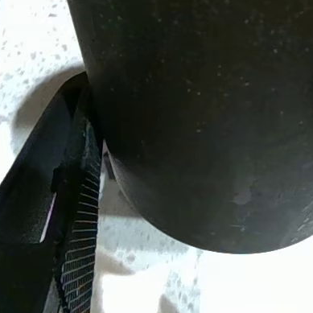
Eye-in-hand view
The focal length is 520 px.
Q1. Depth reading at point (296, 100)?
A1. Approximately 0.088 m

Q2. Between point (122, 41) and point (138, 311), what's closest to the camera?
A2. Point (122, 41)

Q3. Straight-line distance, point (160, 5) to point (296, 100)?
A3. Approximately 0.029 m

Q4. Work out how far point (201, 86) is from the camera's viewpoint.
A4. Approximately 0.087 m

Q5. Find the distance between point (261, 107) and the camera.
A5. Approximately 0.089 m

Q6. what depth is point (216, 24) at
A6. Approximately 0.074 m

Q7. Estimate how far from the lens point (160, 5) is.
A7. Approximately 0.075 m

